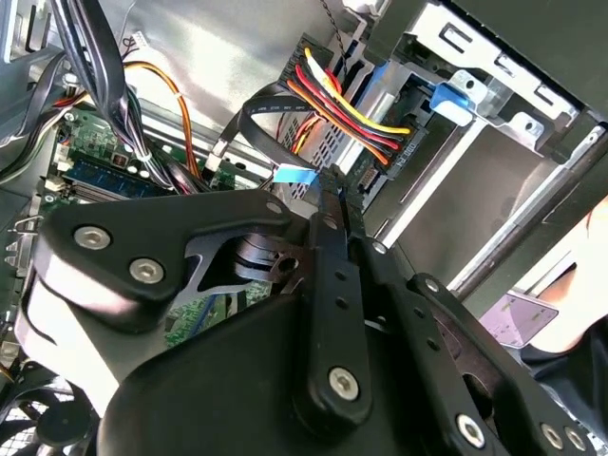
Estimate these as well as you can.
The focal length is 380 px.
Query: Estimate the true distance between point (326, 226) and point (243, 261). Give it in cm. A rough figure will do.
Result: About 3cm.
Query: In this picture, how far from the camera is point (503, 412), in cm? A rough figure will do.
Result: About 9cm.
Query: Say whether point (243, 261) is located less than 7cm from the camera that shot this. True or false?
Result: False.
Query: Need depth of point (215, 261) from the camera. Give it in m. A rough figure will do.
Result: About 0.11m.
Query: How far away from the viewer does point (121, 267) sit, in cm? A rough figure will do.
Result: About 7cm.
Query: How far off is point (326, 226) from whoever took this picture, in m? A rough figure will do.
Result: About 0.12m.
